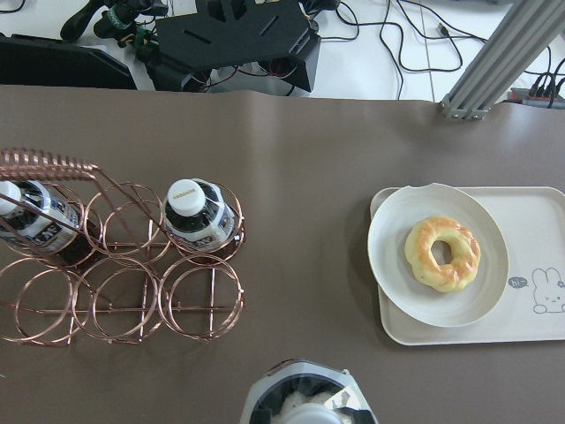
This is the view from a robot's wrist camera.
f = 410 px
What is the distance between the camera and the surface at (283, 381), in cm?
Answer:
19 centimeters
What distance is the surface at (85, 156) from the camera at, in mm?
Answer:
599 millimeters
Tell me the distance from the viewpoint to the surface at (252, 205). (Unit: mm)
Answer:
590 millimeters
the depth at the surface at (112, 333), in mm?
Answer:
521 millimeters
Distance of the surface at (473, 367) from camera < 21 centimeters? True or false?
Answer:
False
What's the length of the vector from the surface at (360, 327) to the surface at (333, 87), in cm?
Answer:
47 centimeters
